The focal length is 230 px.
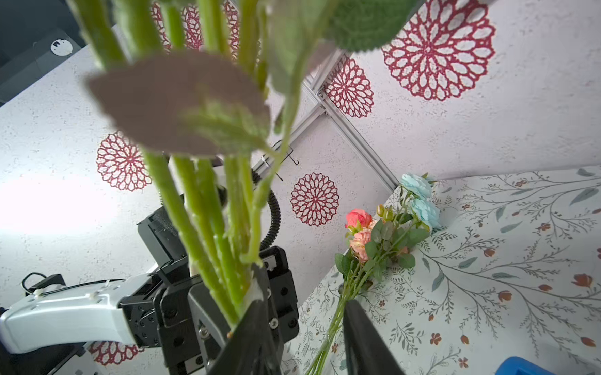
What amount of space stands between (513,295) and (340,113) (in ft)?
2.06

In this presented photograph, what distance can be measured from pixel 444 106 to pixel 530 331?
38.5 cm

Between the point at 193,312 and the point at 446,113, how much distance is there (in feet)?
1.81

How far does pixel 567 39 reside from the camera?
0.28 meters

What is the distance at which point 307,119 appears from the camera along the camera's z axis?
0.76 metres

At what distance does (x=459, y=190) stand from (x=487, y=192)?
6.6cm

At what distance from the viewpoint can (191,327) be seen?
0.16 meters

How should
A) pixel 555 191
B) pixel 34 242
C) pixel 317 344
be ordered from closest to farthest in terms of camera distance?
pixel 555 191 < pixel 317 344 < pixel 34 242

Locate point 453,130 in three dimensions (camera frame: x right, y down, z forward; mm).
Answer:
(339, -118, 496)

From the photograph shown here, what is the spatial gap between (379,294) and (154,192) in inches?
25.40

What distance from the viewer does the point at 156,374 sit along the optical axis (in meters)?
0.66

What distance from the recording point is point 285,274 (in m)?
0.20

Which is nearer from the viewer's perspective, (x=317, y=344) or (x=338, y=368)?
(x=338, y=368)

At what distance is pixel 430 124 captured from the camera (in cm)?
53.3

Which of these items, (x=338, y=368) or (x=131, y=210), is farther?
(x=131, y=210)

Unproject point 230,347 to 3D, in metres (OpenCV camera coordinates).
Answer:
(-0.021, 0.044, 0.069)

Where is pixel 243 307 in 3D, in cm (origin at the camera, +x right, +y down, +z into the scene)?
(-2.2, 4.3, 9.0)

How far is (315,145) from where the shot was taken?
0.79m

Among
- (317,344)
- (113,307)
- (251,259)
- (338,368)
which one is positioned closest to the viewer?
(251,259)

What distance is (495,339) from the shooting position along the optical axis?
0.27 metres

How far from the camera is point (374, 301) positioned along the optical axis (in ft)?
1.53

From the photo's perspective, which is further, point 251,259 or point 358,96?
point 358,96

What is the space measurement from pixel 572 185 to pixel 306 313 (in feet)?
1.91
